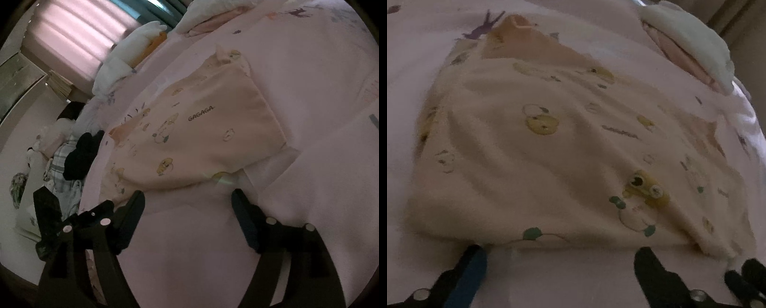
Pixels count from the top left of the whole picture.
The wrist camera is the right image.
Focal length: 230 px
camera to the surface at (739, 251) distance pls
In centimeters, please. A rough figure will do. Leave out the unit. 18
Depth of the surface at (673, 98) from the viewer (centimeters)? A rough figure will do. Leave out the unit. 34
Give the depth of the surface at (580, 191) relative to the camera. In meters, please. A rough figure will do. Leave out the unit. 0.13
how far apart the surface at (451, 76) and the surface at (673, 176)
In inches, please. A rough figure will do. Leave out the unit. 8
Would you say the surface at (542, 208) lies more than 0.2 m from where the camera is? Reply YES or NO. NO.
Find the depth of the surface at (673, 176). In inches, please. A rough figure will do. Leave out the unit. 7
